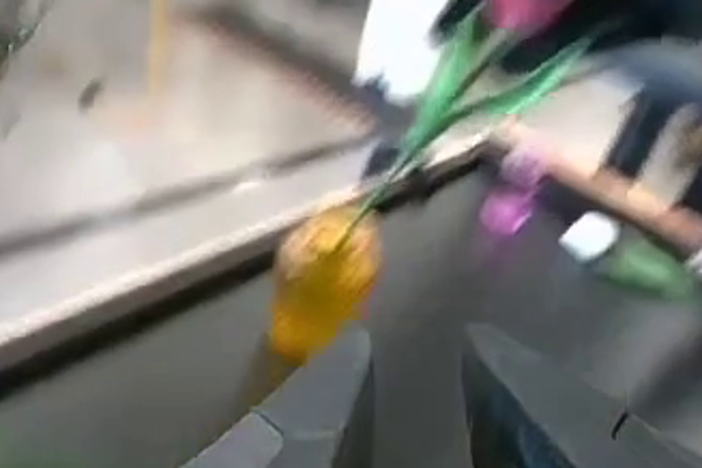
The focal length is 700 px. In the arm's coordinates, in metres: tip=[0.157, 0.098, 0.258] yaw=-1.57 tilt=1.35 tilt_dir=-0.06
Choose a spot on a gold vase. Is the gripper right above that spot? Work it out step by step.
Gold vase: pixel (325, 265)
Where the gripper would land: below the image
Error right in the image ≈ 0.022 m
Error up in the image ≈ 0.302 m
Image right, in the arm's axes = (cos(yaw), sin(yaw)) = (cos(-1.57), sin(-1.57)) = (0.001, -1.000)
Image up, in the arm's axes = (-sin(yaw), cos(yaw)) = (1.000, 0.001)
Move = error right × image right + error up × image up = 0.022 × (0.001, -1.000) + 0.302 × (1.000, 0.001) = (0.302, -0.022) m
New position = tip + move = (0.157, 0.098) + (0.302, -0.022) = (0.459, 0.076) m
Length of the move = √(0.302² + (-0.022)²) = 0.303 m
Lined up (within 0.02 m)? 0.303 ≥ 0.02, so no
